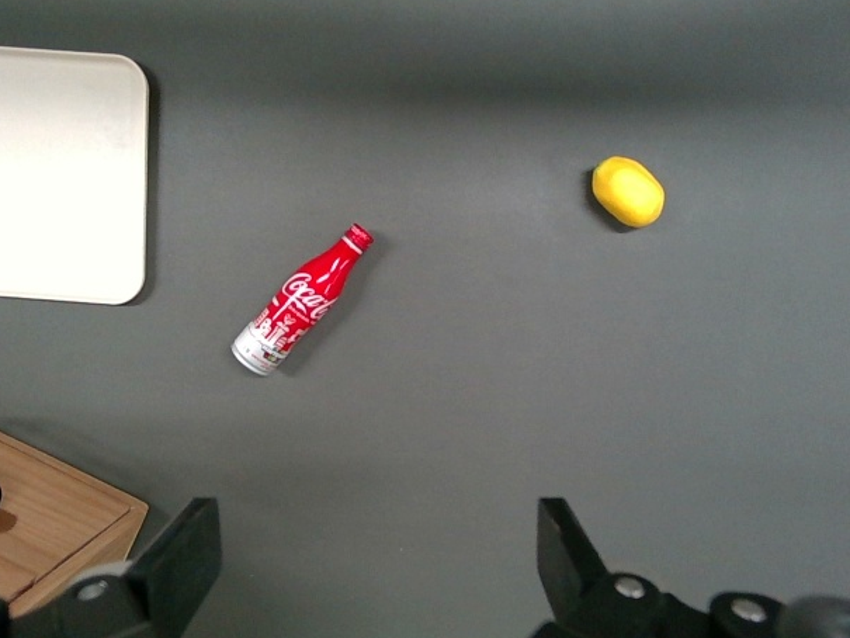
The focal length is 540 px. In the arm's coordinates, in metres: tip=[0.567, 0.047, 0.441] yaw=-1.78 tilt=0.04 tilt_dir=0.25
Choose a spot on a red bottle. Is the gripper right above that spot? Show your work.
Red bottle: pixel (311, 290)
Spot straight below the gripper: (408, 333)
Gap right in the picture ≈ -0.099 m
Gap up in the picture ≈ 0.052 m
Picture right, in the arm's axes = (cos(yaw), sin(yaw)) = (cos(-1.78), sin(-1.78)) = (-0.208, -0.978)
Picture up, in the arm's axes = (-sin(yaw), cos(yaw)) = (0.978, -0.208)
Move = gap right × picture right + gap up × picture up = -0.099 × (-0.208, -0.978) + 0.052 × (0.978, -0.208) = (0.071, 0.086) m
Target = tip + move = (0.567, 0.047) + (0.071, 0.086) = (0.638, 0.133) m
Length of the move = √(0.071² + 0.086²) = 0.112 m
Lined up (within 0.02 m)? 0.112 ≥ 0.02, so no
